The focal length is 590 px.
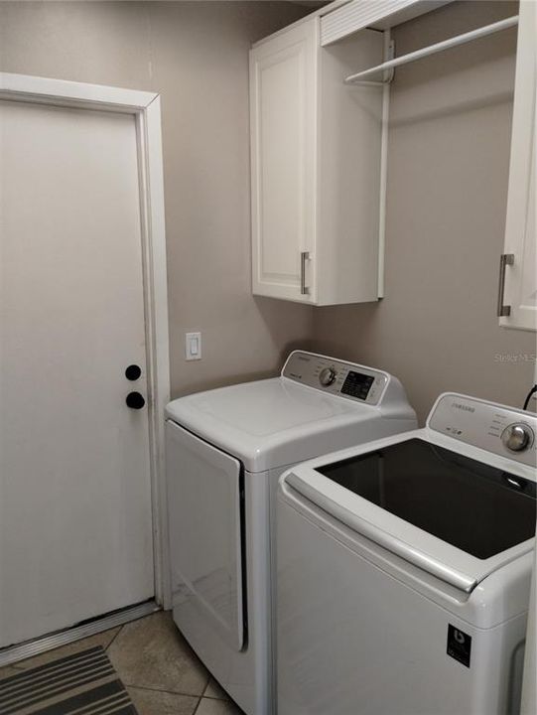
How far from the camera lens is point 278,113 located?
2238 millimetres

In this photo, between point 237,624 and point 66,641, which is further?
point 66,641

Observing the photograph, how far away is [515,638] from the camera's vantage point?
1.14 metres

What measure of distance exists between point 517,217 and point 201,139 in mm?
1350

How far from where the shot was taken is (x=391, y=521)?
1.34m

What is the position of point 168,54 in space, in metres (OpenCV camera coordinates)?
(-0.37, -1.12, 2.19)

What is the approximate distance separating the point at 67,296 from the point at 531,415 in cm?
163

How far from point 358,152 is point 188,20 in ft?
2.64

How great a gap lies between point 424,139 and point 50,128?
1.32 meters

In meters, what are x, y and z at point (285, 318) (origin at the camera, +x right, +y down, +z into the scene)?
(0.08, -0.18, 2.69)

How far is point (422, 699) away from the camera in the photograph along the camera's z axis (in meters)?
1.21

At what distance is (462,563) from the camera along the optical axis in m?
1.17

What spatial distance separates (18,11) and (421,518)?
6.48 feet

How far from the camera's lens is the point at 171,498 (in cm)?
230

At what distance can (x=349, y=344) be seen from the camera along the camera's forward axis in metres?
2.58

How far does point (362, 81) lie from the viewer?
7.01 ft

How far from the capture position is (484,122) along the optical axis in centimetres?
190

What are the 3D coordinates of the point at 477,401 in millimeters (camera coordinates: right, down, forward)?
(626, 132, 1773)

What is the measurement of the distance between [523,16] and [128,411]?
1860mm

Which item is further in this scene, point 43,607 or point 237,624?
point 43,607
